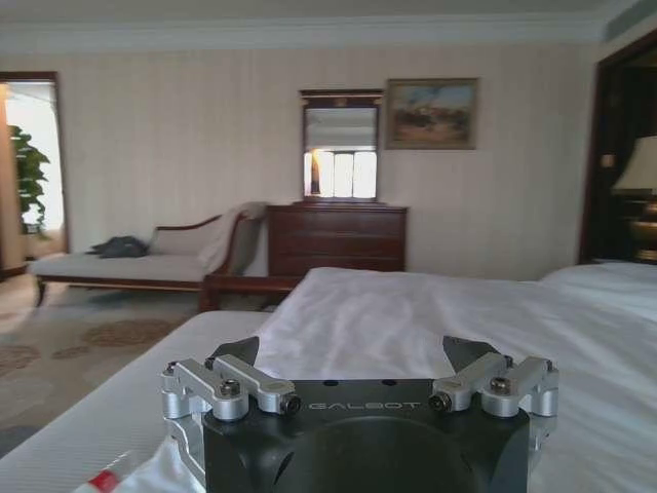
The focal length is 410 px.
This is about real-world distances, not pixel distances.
Let me check the distance from the spot at (319, 110) to the spot at (515, 254).
I get 2.16 m.
How far back from the lens is the spot at (334, 40)?
Estimated at 3.50 m.
The spot at (503, 83) is how far from the camera?
Depth: 3.45 m.
